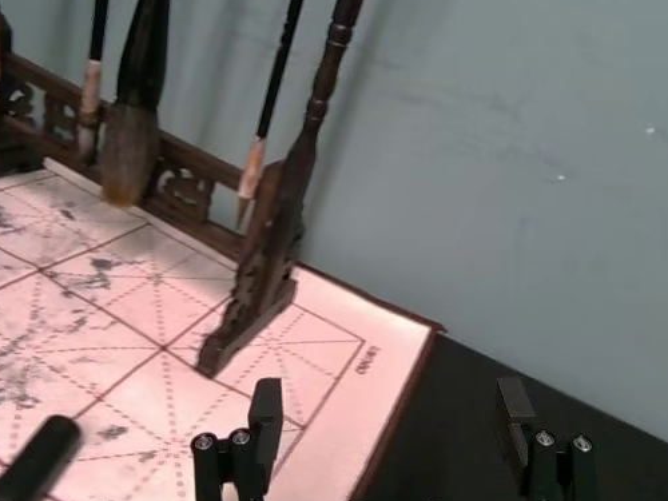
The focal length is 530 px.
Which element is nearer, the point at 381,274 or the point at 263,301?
the point at 263,301

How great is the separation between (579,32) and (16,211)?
40.3cm

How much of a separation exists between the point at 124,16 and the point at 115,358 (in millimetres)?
281

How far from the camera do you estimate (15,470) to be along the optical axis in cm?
22.4

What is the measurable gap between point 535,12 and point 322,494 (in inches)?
12.21

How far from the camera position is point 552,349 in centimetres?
39.7

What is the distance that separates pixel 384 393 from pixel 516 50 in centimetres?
24.0

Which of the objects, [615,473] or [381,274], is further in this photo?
[381,274]

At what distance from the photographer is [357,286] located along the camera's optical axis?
432 millimetres

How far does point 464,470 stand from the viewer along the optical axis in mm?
301

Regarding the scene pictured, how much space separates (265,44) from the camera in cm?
39.1

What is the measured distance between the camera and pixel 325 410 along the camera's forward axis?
31.5 cm

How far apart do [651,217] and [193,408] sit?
31.2 cm

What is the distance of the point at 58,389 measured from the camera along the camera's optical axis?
27.8 cm

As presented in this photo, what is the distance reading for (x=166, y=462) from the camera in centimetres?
26.1

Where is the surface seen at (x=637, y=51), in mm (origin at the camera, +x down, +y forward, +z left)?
(-124, 310, -189)

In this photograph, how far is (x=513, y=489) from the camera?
0.979ft

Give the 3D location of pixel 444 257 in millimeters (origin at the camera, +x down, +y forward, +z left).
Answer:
(5, 401, -85)

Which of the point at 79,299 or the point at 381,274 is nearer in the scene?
the point at 79,299

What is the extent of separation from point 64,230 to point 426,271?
0.268m

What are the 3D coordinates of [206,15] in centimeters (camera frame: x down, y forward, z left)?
(-17.9, 39.8, 9.7)
